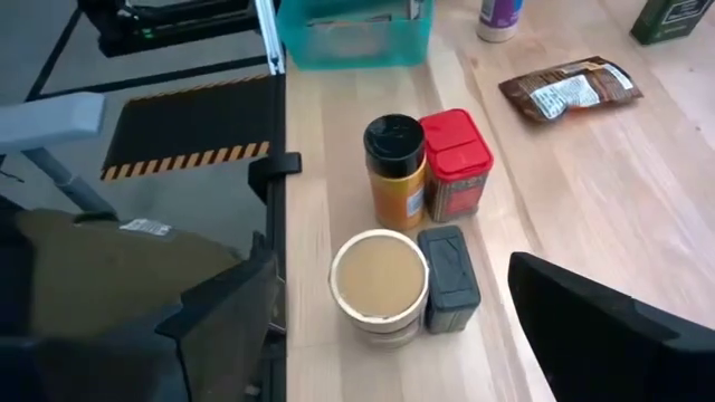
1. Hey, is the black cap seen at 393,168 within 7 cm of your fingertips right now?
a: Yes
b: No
b: No
